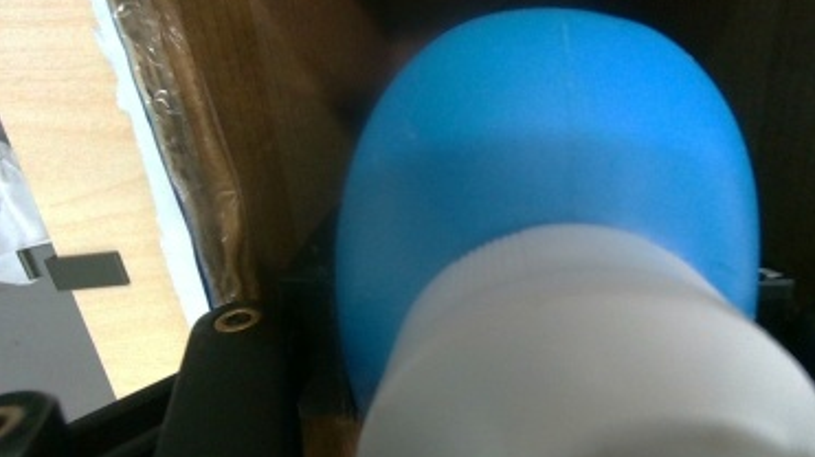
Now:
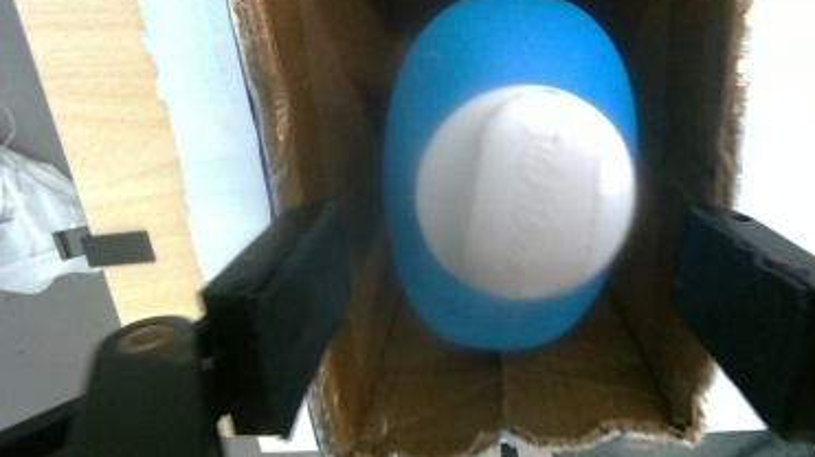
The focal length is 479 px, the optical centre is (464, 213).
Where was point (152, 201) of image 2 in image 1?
[122, 219]
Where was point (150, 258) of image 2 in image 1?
[123, 280]
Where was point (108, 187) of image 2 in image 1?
[72, 205]
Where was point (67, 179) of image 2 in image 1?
hidden
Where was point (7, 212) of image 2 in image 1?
out of view
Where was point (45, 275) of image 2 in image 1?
hidden
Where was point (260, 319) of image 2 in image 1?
on the gripper
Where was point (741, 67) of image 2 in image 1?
out of view
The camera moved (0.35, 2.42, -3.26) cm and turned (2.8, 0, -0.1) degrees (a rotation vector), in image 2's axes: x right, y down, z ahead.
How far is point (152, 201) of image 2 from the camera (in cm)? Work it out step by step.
Match in image 1: (122, 219)
Lens distortion: small
Without the rotation = (122, 219) rotated by (-2.8, 0, 0.1) degrees = (121, 242)
Shift in y = 242 − 201 = 41 px
Pixels from centre = 242 − 213 = 29 px
Depth = (focal length × move down − pixels from centre × move ahead) / shift = (479 × 2.42 − 29 × (-3.26)) / 41 = (1159.18 − (-94.54)) / 41 = 1253.72 / 41 = 30.6 cm
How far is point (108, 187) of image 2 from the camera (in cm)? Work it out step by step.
Match in image 1: (72, 205)
Lens distortion: small
Without the rotation = (72, 205) rotated by (-2.8, 0, 0.1) degrees = (72, 228)
Shift in y = 228 − 187 = 41 px
Pixels from centre = 228 − 213 = 15 px
Depth = (focal length × move down − pixels from centre × move ahead) / shift = (479 × 2.42 − 15 × (-3.26)) / 41 = (1159.18 − (-48.9)) / 41 = 1208.08 / 41 = 29.5 cm
